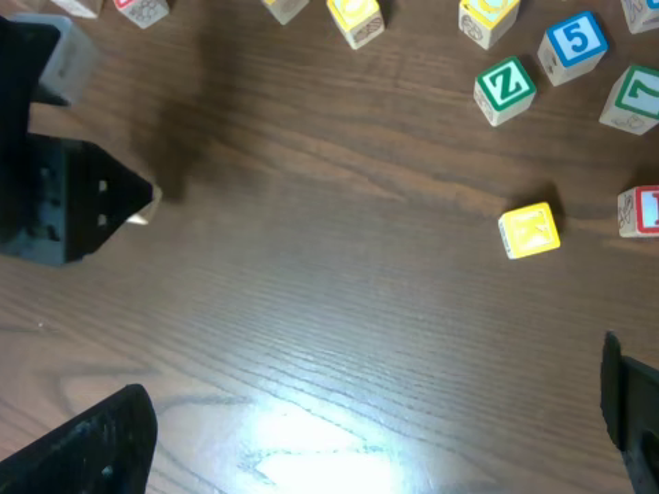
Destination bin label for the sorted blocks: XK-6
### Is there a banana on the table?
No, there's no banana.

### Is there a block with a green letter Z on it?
Yes, a block with a green Z is on the table.

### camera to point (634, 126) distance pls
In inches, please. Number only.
11.1

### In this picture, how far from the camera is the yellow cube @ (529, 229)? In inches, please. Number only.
10.9

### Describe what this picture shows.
Small letter and number blocks with colored faces are scattered on a dark wood-grain surface, with black gripper parts at the edges of the view.

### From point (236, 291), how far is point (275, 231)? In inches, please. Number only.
2.3

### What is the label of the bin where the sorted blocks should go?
The sorted blocks should go in the bin labeled XK-6.

